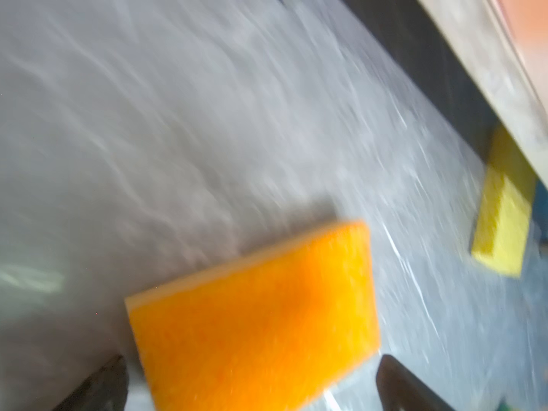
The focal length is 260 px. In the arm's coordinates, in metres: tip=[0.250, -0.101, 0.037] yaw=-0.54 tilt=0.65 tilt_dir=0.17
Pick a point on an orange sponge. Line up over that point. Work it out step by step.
Orange sponge: at (253, 328)
Going straight down, the gripper lands at: (238, 358)
Gap right in the picture ≈ 0.007 m
Gap up in the picture ≈ 0.010 m
Picture right, in the arm's axes = (cos(yaw), sin(yaw)) = (cos(-0.54), sin(-0.54)) = (0.858, -0.514)
Picture up, in the arm's axes = (-sin(yaw), cos(yaw)) = (0.514, 0.858)
Move = gap right × picture right + gap up × picture up = 0.007 × (0.858, -0.514) + 0.010 × (0.514, 0.858) = (0.011, 0.005) m
New position = tip + move = (0.250, -0.101) + (0.011, 0.005) = (0.261, -0.096) m
Distance to move = √(0.011² + 0.005²) = 0.012 m
Lined up already (within 0.02 m)? 0.012 < 0.02, so yes
